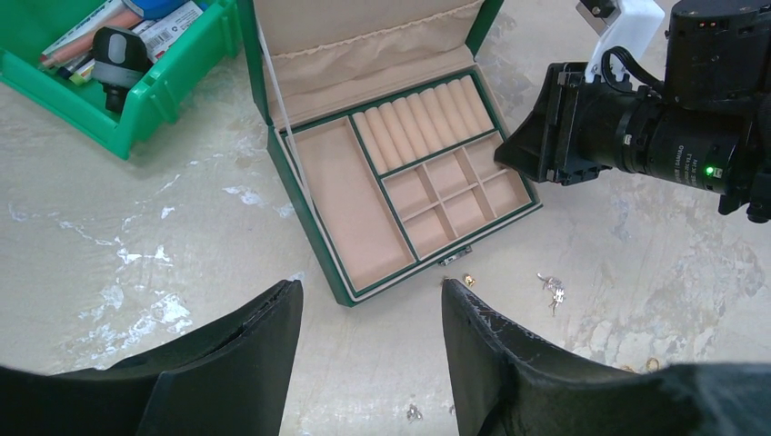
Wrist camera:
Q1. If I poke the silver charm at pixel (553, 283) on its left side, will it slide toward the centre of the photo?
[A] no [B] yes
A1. A

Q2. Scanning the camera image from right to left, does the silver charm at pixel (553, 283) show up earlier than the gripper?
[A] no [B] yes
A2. B

